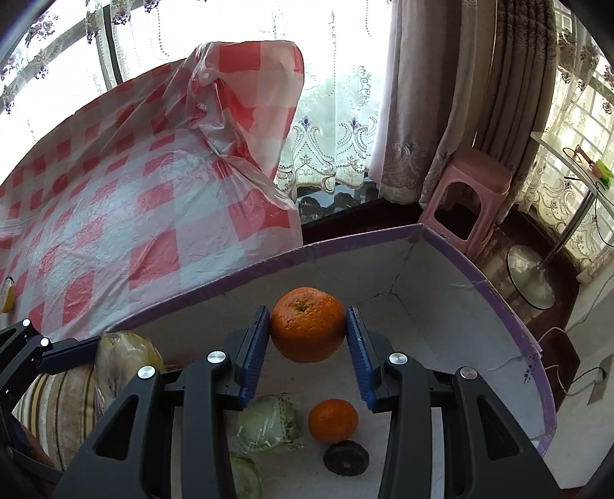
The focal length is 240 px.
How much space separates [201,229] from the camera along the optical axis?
205mm

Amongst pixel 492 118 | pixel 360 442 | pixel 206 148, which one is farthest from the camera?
pixel 492 118

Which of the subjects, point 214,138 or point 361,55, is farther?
point 361,55

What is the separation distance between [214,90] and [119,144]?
1.213ft

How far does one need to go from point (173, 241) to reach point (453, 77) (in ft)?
3.057

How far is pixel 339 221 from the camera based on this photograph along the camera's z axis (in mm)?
1124

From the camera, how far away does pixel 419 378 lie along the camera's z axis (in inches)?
2.43

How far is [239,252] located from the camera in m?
0.184

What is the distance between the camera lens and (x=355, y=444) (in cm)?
15.1

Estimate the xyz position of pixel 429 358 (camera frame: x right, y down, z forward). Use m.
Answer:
(0.135, 0.119, 0.218)

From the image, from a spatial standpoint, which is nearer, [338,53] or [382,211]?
[338,53]

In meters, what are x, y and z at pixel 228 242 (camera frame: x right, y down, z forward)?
(-0.066, -0.006, 0.192)

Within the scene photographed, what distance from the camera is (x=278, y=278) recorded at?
18.7cm

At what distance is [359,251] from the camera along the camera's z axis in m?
0.196

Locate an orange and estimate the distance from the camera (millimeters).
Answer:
(308,325), 105 millimeters

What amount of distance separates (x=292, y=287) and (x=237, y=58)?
0.970 feet

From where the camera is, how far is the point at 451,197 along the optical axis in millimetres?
1073

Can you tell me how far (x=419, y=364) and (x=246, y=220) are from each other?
0.588 feet
